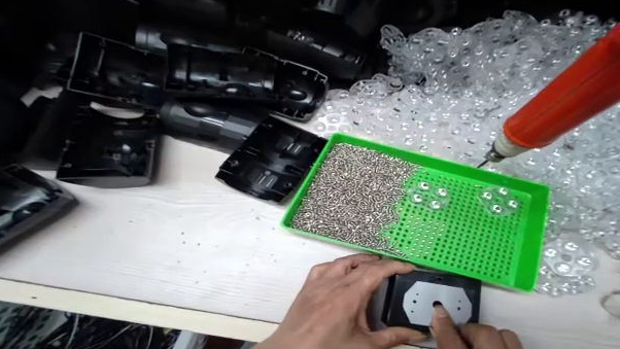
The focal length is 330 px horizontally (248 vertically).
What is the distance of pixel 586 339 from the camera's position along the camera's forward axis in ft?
0.888

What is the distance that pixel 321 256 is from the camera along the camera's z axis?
334 mm

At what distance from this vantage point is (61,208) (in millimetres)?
354

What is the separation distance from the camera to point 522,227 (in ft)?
1.046

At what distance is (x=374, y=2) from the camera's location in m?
0.379

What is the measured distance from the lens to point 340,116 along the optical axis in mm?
398

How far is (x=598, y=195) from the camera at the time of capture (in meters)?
0.298

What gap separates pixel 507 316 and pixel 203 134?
0.401 meters

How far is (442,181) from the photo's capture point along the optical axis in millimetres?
347

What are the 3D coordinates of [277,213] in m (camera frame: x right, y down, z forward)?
(-0.033, 0.056, 0.358)

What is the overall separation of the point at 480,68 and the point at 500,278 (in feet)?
0.994

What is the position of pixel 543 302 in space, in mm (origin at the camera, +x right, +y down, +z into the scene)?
(236, 173, 289)

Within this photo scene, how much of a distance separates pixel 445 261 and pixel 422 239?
0.036 m

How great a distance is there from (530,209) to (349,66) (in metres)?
0.298

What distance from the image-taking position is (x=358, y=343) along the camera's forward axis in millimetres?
243

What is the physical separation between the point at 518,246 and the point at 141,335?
69.8 cm

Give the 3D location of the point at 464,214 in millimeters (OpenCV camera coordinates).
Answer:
(165, 57, 327)
